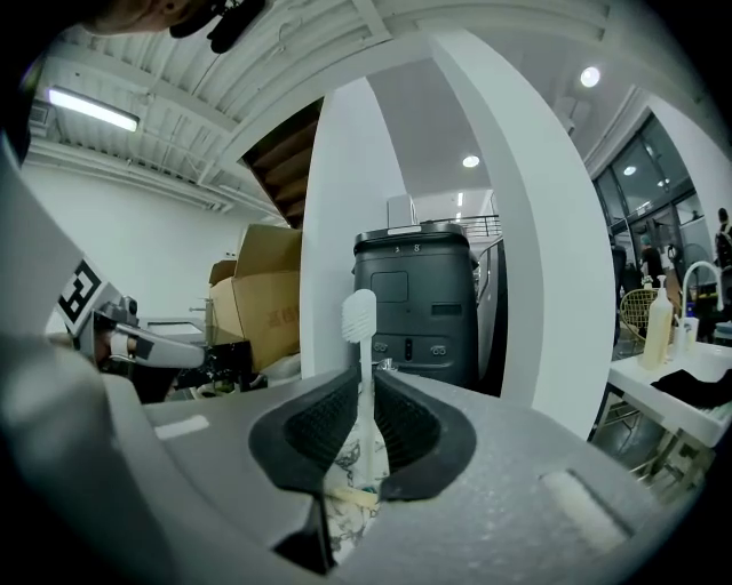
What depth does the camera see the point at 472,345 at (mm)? 589
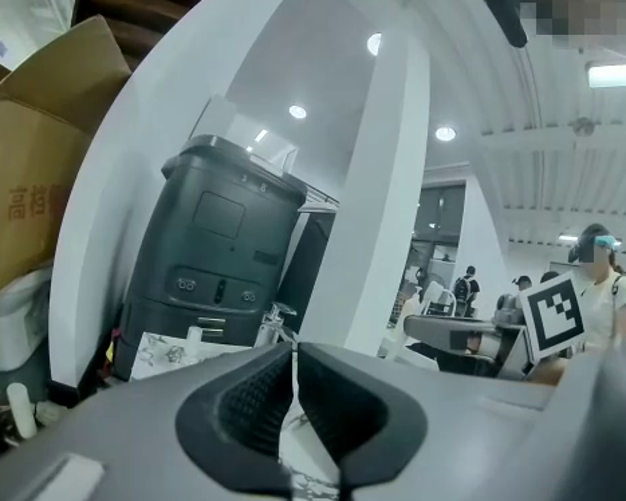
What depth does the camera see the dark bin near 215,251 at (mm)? 604
